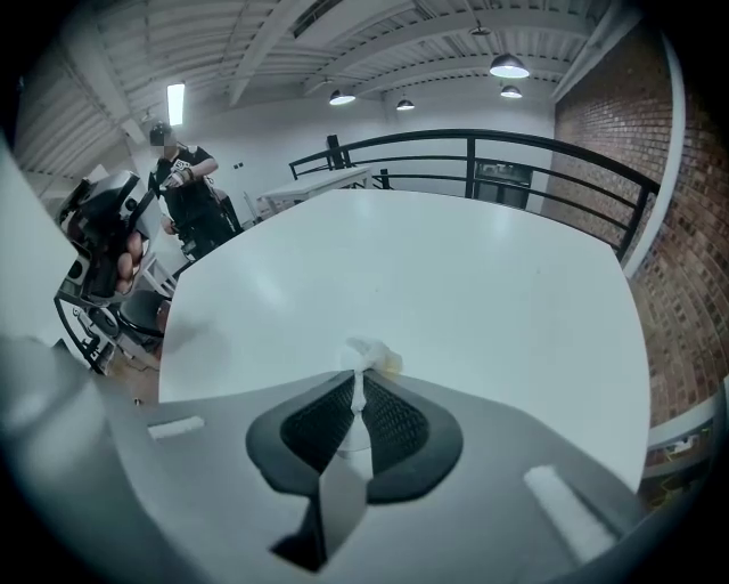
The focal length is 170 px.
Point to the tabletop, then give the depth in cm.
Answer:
(456, 286), 14.6 cm

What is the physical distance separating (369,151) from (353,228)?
18.680ft

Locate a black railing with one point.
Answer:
(478, 149)

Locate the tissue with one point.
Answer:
[370,357]

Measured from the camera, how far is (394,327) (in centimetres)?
12.8

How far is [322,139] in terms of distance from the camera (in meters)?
3.466

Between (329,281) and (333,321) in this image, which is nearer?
(333,321)

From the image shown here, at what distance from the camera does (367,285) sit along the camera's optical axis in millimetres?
170

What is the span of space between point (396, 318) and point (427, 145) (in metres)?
5.556

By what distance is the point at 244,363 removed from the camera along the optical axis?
123 mm

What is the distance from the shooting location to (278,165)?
3.281 meters

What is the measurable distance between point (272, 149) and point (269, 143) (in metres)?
0.175

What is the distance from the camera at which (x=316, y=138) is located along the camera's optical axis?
335.7cm

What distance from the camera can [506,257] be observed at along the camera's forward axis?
6.29 inches

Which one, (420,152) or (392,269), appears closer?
(392,269)

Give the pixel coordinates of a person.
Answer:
(188, 188)

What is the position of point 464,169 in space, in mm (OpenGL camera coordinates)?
(2607, 3048, -3581)

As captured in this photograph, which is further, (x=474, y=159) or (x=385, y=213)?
(x=474, y=159)

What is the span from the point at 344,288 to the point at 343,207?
0.950 ft

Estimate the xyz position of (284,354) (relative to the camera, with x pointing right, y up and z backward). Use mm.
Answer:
(-64, -54, -126)

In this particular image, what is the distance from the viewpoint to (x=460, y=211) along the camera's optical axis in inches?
10.50
